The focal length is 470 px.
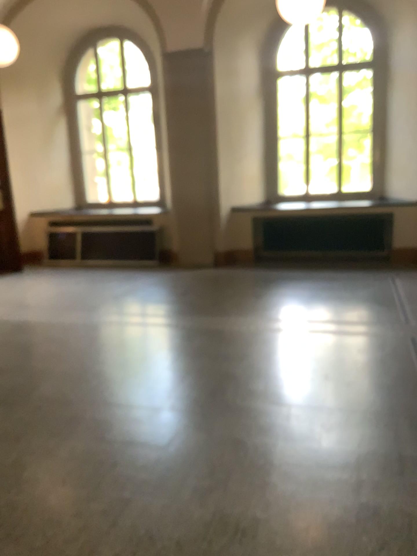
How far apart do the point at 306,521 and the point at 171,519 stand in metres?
0.56

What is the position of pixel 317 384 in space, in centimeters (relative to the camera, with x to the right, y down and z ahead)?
(74, 76, 319)

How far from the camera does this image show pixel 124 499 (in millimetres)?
2150

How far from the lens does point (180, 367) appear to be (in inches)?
143

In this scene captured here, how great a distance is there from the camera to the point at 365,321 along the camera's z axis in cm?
437

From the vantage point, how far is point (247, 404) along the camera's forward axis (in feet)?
9.75

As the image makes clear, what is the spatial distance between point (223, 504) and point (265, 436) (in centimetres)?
58

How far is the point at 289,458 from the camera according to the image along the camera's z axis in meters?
2.39

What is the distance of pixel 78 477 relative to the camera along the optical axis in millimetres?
2324

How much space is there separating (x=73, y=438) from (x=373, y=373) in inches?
79.9

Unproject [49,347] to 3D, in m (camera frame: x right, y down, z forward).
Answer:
(-1.38, 0.66, 4.16)

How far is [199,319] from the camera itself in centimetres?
473

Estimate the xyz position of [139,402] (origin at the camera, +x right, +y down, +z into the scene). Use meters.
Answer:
(-0.45, 0.84, 3.08)

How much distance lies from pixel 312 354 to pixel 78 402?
70.3 inches

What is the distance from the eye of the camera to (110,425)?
2.80 m

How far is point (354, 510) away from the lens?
201 centimetres

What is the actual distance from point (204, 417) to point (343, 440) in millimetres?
809
